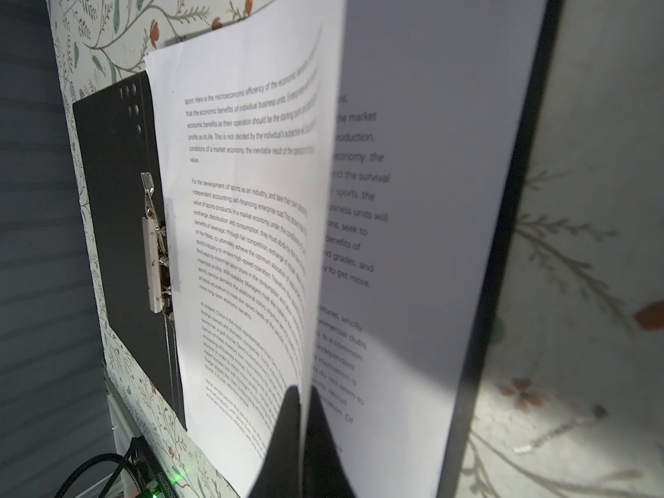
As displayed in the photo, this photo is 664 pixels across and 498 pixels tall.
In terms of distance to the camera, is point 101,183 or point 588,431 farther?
point 101,183

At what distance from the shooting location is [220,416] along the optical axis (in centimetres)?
21.5

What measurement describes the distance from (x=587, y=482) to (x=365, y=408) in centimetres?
6.8

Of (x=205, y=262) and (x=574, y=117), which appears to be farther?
(x=205, y=262)

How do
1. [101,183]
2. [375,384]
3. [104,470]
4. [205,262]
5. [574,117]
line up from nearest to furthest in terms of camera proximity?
[574,117]
[375,384]
[205,262]
[101,183]
[104,470]

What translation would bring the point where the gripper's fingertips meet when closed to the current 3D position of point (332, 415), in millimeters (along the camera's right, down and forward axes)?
(10, 27, 43)

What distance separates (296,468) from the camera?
0.061 m

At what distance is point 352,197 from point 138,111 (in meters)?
0.216

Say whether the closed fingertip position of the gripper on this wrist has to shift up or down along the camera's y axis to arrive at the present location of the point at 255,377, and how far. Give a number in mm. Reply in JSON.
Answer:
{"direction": "down", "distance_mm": 29}

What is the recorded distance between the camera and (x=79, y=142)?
1.114 ft

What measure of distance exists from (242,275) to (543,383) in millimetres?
138

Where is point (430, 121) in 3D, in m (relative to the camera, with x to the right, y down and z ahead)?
(0.030, -0.037, 0.089)

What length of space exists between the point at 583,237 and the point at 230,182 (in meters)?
0.148

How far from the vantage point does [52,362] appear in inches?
18.35

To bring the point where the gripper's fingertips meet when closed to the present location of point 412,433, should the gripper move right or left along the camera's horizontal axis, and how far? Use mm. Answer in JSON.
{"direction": "right", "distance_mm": 41}

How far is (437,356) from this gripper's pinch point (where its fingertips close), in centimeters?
4.9

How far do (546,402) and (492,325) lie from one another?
23mm

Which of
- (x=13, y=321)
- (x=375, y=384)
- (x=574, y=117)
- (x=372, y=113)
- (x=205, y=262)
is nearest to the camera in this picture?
(x=574, y=117)

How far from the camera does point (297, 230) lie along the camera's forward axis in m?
0.131

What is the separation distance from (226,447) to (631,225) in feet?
0.866

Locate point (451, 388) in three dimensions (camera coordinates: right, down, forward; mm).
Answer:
(40, 45, 101)

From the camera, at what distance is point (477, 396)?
0.100 metres

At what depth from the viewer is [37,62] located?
1.206ft

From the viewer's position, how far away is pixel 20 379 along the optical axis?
43.5 cm

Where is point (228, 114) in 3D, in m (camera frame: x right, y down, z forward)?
(-0.057, -0.069, 0.145)

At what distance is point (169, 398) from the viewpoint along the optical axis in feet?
0.947

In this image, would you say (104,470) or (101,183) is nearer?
(101,183)
